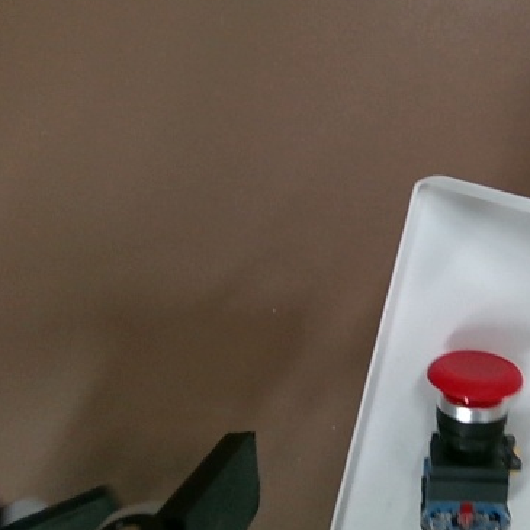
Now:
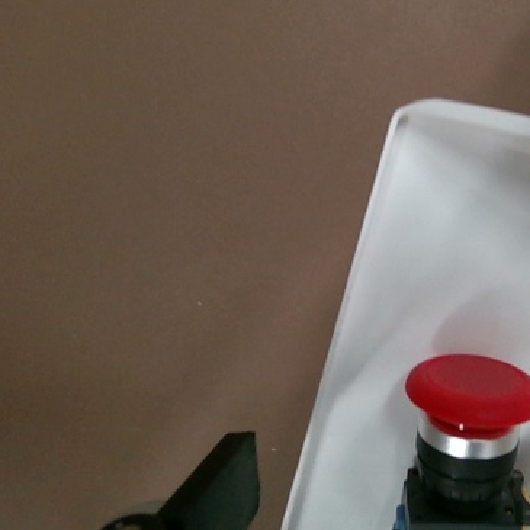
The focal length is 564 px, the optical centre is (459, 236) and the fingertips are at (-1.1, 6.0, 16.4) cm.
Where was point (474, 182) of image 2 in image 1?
[480, 229]
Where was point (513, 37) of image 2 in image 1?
[521, 87]
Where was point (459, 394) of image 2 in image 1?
[465, 378]
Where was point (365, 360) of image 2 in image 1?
[399, 357]
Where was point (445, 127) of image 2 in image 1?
[452, 191]
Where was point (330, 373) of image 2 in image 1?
[375, 366]
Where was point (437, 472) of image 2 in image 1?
[450, 432]
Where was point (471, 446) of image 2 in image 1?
[473, 414]
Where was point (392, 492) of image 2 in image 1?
[421, 449]
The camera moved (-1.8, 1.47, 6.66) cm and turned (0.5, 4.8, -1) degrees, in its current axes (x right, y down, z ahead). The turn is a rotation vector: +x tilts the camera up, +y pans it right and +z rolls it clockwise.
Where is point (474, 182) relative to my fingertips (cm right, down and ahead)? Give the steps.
Match in image 1: (480, 229)
Lens distortion: small
Corrected for the turn = (480, 229) rotated by (-0.5, -4.8, 1) degrees = (433, 234)
Disparity in y = 234 − 182 = 52 px
Pixels from centre = 234 − 236 = -2 px
Depth = (focal length × move down − pixels from centre × move ahead) / disparity = (564 × 1.47 − (-2) × 6.66) / 52 = (829.08 − (-13.32)) / 52 = 842.4 / 52 = 16.2 cm
Right of the camera = (x − centre x) × depth / focal length = (474 − 459) × 16.2 / 564 = 0.4 cm
Down from the camera = (y − centre y) × depth / focal length = (182 − 236) × 16.2 / 564 = -1.6 cm
From the fingertips = (right, down, depth) − fingertips = (0.4, -1.6, 16.2) − (-1.1, 6.0, 16.4) = (1.5, -7.6, -0.2) cm
Between the fingers? no
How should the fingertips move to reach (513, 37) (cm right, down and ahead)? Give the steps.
Match in image 1: (521, 87)
Lens distortion: small
Corrected for the turn = (521, 87) rotated by (-0.5, -4.8, 1) degrees = (476, 94)
Disparity in y = 94 − 37 = 57 px
Pixels from centre = 94 − 236 = -142 px
Depth = (focal length × move down − pixels from centre × move ahead) / disparity = (564 × 1.47 − (-142) × 6.66) / 57 = (829.08 − (-945.72)) / 57 = 1774.8 / 57 = 31.1 cm
Right of the camera = (x − centre x) × depth / focal length = (513 − 459) × 31.1 / 564 = 3.0 cm
Down from the camera = (y − centre y) × depth / focal length = (37 − 236) × 31.1 / 564 = -11.0 cm
From the fingertips = (right, down, depth) − fingertips = (3.0, -11.0, 31.1) − (-1.1, 6.0, 16.4) = (4.1, -17.0, 14.7) cm
Between the fingers? no
